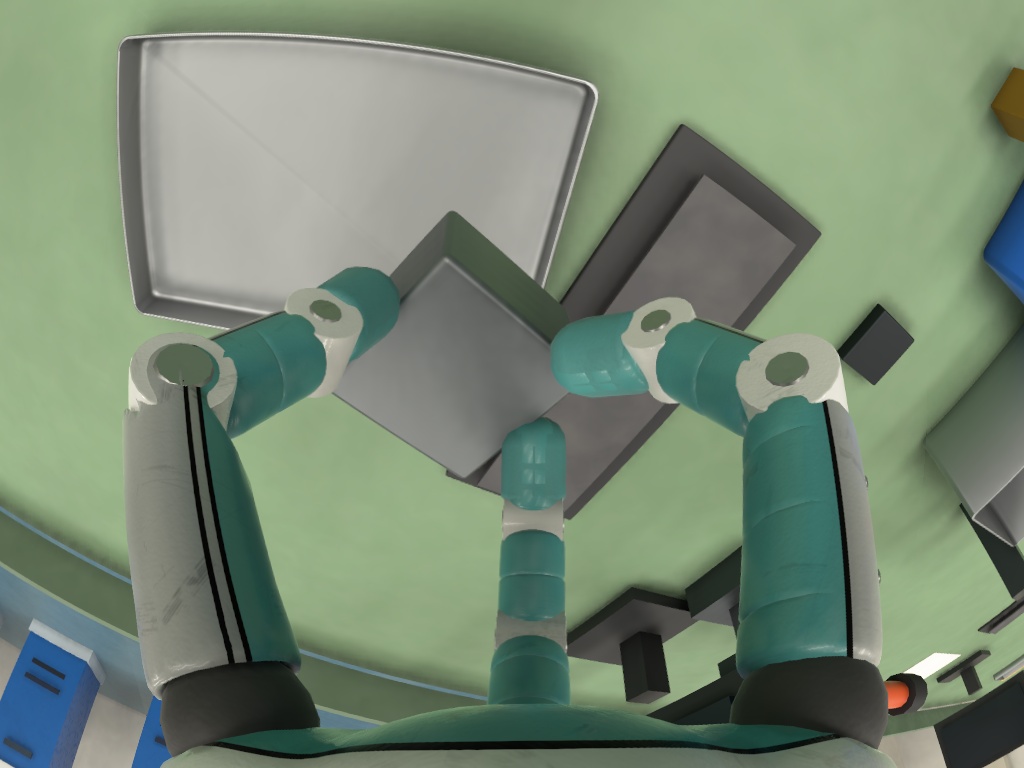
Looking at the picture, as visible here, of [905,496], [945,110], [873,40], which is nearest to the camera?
[873,40]

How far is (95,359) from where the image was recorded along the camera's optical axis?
0.42 metres

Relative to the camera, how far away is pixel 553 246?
0.33 metres

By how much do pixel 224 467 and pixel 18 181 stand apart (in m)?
0.50

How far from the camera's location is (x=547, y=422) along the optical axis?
144 millimetres

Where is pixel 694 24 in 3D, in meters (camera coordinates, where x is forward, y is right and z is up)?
(0.264, 0.114, 0.224)

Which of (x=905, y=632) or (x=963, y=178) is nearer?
(x=963, y=178)

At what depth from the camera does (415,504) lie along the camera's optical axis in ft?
1.72

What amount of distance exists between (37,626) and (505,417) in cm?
545.2

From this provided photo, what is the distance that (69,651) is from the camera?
3014 millimetres

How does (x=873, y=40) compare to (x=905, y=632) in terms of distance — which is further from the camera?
(x=905, y=632)

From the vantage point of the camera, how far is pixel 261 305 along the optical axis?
383 millimetres

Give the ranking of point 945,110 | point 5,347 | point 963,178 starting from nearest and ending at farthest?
point 945,110 → point 963,178 → point 5,347

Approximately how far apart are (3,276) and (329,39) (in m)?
0.43

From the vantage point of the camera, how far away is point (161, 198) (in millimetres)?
324

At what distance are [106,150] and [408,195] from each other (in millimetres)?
255

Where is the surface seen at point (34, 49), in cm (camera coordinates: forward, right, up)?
(23.5, -38.0, 26.6)

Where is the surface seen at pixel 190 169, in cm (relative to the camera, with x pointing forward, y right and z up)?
(31.3, -23.3, 15.6)

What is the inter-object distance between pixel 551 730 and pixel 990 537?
0.82m

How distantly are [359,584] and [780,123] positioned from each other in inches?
26.08

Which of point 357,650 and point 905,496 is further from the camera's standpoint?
point 357,650

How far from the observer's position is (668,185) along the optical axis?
323 mm

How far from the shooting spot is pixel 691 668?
80.8cm
